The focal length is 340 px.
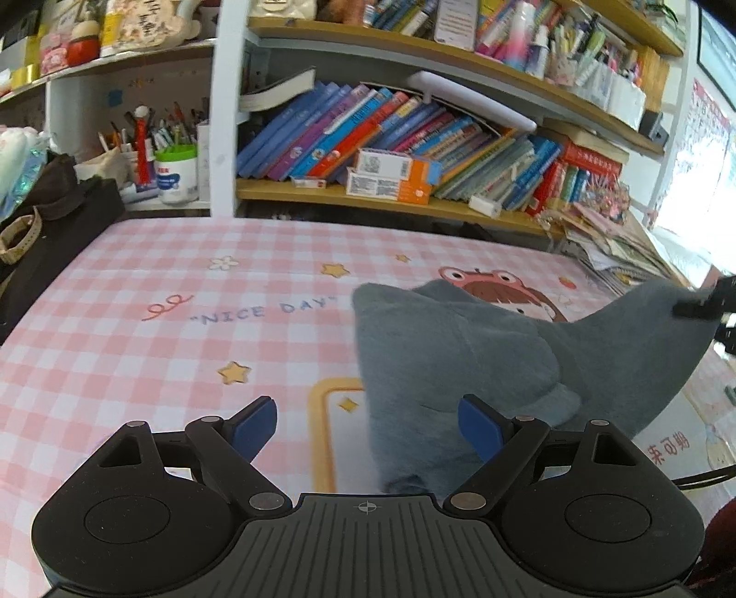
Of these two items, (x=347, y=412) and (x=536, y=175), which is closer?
(x=347, y=412)

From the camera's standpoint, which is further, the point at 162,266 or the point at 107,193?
the point at 107,193

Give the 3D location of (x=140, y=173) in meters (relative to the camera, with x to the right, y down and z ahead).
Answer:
(-0.389, -0.246, 0.454)

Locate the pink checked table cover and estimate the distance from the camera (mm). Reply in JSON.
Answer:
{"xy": [138, 331], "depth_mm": 278}

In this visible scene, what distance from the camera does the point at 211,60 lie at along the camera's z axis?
0.550 m

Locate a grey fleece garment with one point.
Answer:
(460, 364)

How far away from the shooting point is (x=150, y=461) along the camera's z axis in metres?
0.064

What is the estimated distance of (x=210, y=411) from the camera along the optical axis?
230 millimetres

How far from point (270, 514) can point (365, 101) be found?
608mm

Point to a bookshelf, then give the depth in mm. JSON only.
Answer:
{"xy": [414, 157], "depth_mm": 547}

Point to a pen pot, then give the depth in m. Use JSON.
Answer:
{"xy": [175, 170], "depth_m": 0.493}

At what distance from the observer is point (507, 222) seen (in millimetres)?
611

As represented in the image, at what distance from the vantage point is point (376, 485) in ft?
0.683

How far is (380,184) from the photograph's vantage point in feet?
1.797

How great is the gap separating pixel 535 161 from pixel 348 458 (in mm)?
682

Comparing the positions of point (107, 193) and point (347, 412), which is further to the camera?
point (107, 193)

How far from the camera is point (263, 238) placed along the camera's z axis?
0.465 meters

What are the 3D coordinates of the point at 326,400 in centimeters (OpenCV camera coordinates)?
(-3.3, 6.5, 26.0)

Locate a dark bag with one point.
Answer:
(51, 216)

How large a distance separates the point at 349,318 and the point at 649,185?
0.815 metres

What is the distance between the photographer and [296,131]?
52.3 centimetres

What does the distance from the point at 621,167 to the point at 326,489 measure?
3.038 ft
